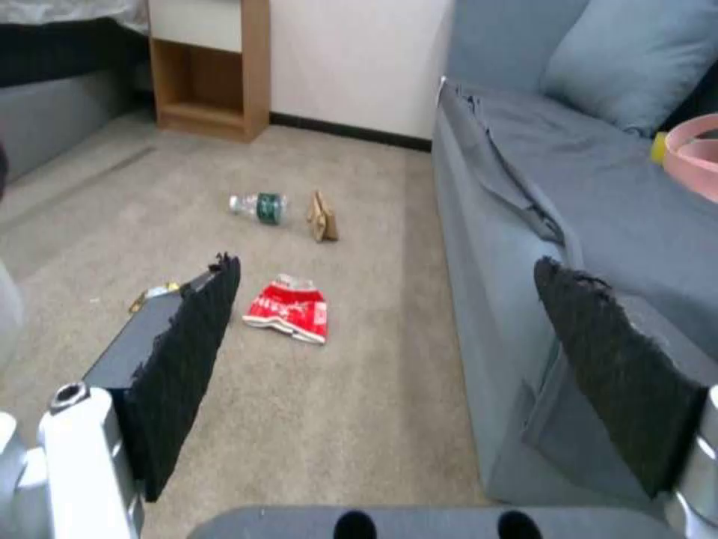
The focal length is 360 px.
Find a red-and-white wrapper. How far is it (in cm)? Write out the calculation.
Pixel: (290, 305)
Edges: (257, 296), (326, 316)
Size in the image = √((326 - 257)² + (316 - 296)²) = 72 px
Physical size ≈ 15.0 cm
Depth = focal length × physical size / size in the image = 360 × 15.0 / 72 = 75.0 cm
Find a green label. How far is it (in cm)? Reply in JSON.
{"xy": [268, 201], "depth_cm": 102.3}
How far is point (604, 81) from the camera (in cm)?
103.9
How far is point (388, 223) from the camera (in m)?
1.164
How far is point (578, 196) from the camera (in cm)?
50.1
